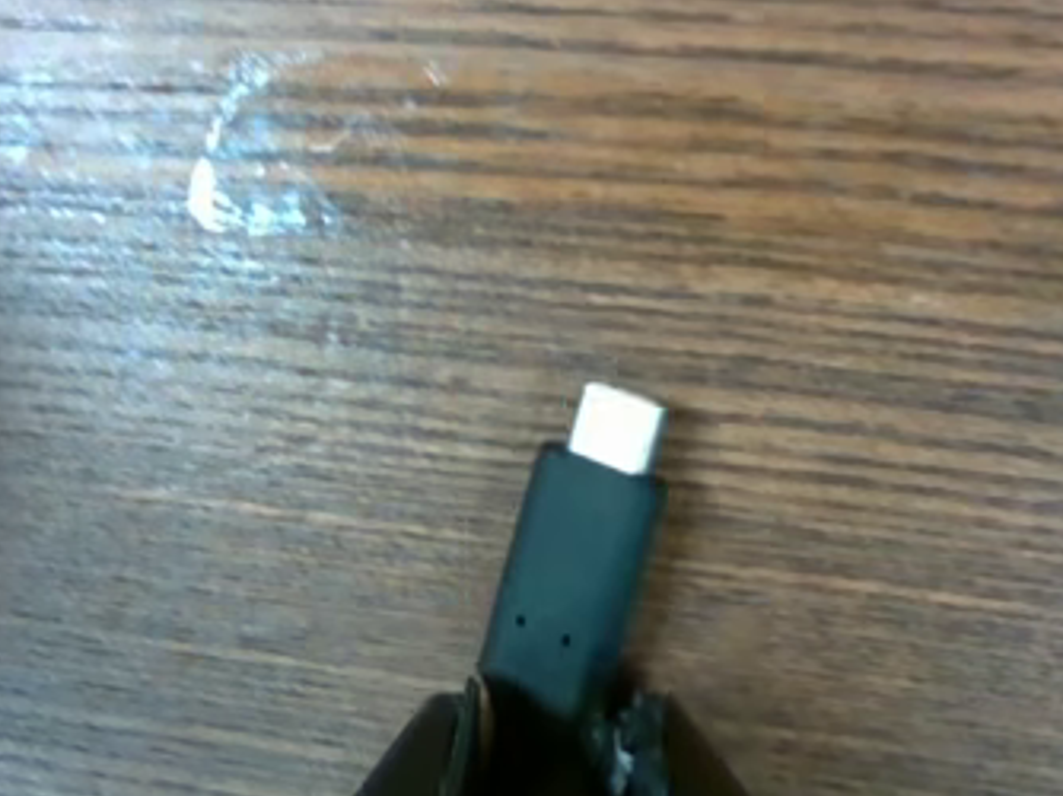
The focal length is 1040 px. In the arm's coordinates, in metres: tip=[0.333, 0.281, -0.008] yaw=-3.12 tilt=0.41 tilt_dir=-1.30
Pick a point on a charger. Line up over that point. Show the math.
Charger: at (580, 555)
Where the gripper would land: (554, 745)
Offset right in the image ≈ 0.002 m
Offset up in the image ≈ 0.018 m
Image right, in the arm's axes = (cos(yaw), sin(yaw)) = (cos(-3.12), sin(-3.12)) = (-1.000, -0.022)
Image up, in the arm's axes = (-sin(yaw), cos(yaw)) = (0.022, -1.000)
Move = offset right · image right + offset up · image up = 0.002 · (-1.000, -0.022) + 0.018 · (0.022, -1.000) = (-0.002, -0.018) m
Target = tip + move = (0.333, 0.281) + (-0.002, -0.018) = (0.331, 0.263) m
Distance to move = √((-0.002)² + (-0.018)²) = 0.018 m
Already lined up (within 0.02 m)? 0.018 < 0.02, so yes
